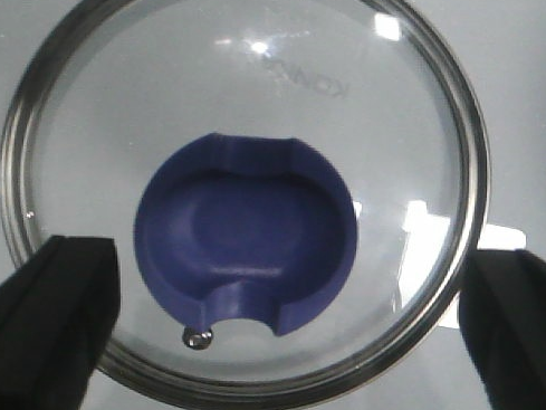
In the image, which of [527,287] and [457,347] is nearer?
[527,287]

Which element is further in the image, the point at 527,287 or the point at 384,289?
the point at 384,289

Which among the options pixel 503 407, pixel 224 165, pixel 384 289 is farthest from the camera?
pixel 384 289

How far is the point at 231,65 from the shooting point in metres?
0.193

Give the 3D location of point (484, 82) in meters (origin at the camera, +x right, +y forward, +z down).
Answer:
(0.077, 0.194, -0.045)

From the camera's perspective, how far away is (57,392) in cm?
8.1

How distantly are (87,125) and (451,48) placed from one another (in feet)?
0.435

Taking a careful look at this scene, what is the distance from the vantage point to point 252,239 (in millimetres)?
159

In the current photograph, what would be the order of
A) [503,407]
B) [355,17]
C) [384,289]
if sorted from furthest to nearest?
[384,289], [355,17], [503,407]

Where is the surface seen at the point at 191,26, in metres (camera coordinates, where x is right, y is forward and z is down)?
(-0.029, 0.189, -0.063)

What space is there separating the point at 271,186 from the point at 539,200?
113 mm

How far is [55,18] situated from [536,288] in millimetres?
172

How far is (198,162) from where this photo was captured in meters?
0.145

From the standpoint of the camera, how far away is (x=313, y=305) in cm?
15.5

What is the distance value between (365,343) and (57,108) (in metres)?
0.145

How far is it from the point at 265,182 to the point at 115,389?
0.390 feet

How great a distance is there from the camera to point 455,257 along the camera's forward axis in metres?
0.207

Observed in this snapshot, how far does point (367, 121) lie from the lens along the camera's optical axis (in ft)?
0.650

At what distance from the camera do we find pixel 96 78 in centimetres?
19.4

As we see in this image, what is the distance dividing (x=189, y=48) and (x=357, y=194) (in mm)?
82

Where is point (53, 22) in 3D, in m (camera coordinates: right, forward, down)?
(-0.076, 0.188, -0.063)

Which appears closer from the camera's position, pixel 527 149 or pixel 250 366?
pixel 527 149

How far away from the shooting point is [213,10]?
18.8 cm
